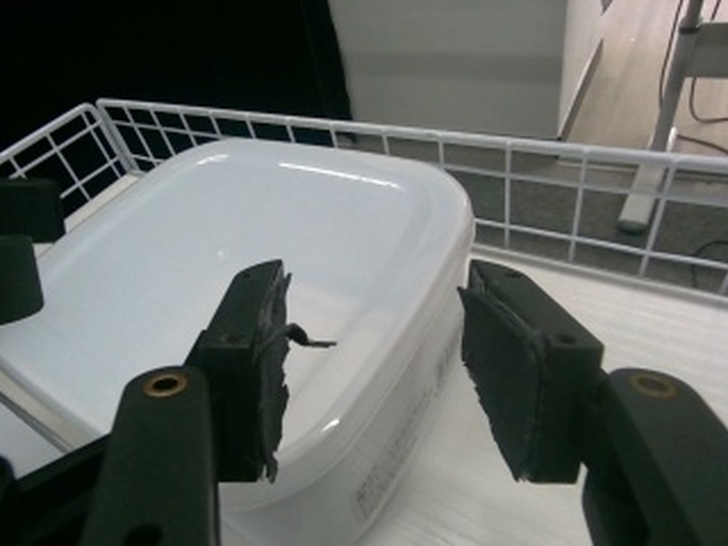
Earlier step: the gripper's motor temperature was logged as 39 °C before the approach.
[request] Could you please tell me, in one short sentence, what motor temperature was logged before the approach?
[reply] The logged motor temperature was 39 °C.
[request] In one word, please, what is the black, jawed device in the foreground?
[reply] Gripper
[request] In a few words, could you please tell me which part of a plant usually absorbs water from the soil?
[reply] The roots
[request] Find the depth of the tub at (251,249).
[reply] I'd estimate 14.2 cm.
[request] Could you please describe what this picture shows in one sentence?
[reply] A dark gripper with worn pads is positioned at the edge of a white lidded plastic container, with a white wire rail behind it.
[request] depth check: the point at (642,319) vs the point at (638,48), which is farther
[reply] I think the point at (638,48).
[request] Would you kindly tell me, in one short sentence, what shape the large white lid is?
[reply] It is a rectangle with rounded corners.
